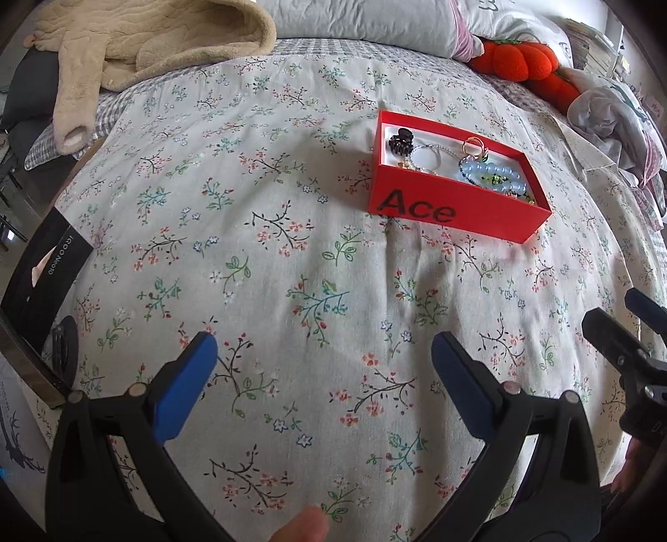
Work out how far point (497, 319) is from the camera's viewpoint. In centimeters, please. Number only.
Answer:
17.4
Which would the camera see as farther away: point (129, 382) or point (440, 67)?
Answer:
point (440, 67)
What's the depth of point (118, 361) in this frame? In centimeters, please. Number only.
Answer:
14.7
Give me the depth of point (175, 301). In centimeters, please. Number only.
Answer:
17.8
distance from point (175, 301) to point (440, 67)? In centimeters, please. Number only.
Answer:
64.6
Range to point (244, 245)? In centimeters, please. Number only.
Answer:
19.9
